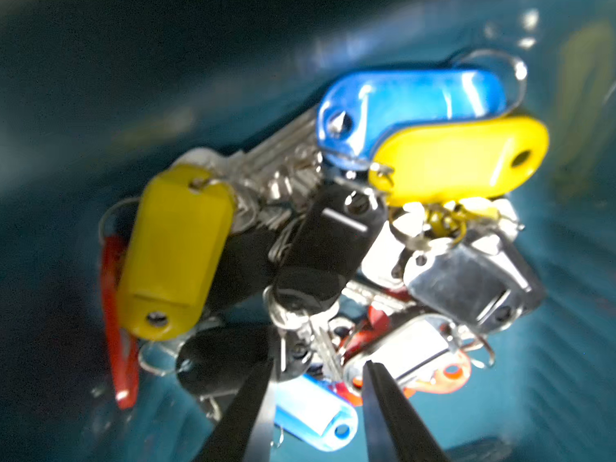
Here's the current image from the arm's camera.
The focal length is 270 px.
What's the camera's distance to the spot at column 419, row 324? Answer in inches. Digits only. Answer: 3.7
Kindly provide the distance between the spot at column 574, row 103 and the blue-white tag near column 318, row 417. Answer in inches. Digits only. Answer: 5.1
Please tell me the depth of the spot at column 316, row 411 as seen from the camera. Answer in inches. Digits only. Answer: 4.4
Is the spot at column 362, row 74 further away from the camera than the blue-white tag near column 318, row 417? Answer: no
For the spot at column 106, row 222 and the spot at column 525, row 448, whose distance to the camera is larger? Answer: spot at column 525, row 448
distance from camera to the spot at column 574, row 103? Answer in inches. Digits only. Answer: 2.9
